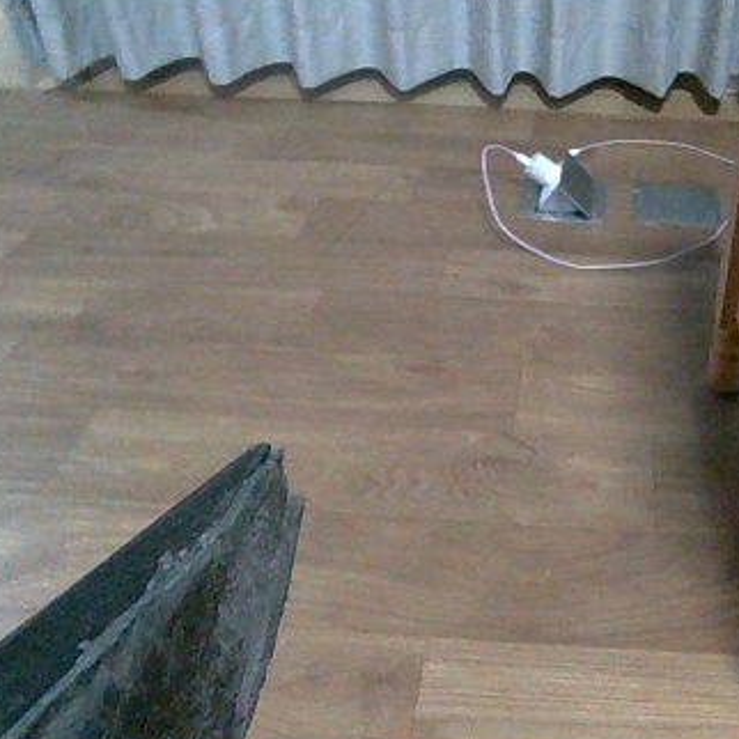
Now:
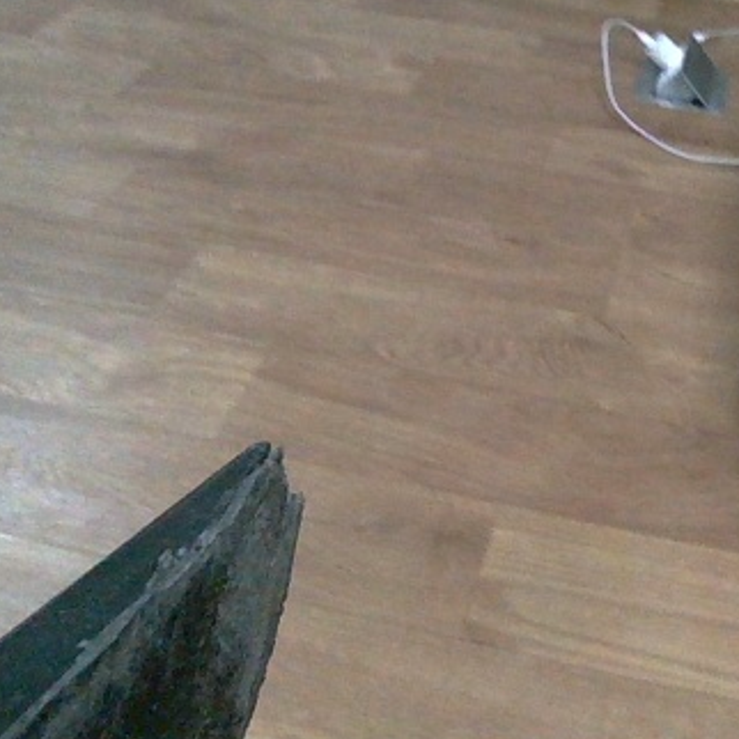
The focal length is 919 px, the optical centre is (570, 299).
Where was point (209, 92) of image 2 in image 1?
[92, 256]
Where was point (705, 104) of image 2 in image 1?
[587, 214]
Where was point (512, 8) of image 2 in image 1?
[391, 142]
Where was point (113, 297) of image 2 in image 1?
[2, 477]
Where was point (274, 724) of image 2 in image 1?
out of view
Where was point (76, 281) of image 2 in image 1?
out of view
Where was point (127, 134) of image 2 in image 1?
[7, 307]
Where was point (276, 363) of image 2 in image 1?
hidden
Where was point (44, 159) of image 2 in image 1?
out of view
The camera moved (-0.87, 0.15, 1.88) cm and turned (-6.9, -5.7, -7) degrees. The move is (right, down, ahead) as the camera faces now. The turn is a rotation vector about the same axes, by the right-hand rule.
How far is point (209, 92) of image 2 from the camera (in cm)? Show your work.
Same point in image 1: (92, 256)
Lens distortion: small
Without the rotation = (92, 256) rotated by (6.9, 5.7, 7) degrees = (211, 97)
Disparity in y = 97 - 92 = 5 px, too small to triangulate
Estimated depth ≈ 115.1 cm
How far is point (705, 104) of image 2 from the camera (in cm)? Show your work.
Same point in image 1: (587, 214)
Lens distortion: small
Without the rotation = (587, 214) rotated by (6.9, 5.7, 7) degrees = (697, 108)
Disparity in x = 697 - 705 = -8 px, too small to triangulate
Estimated depth ≈ 121.9 cm
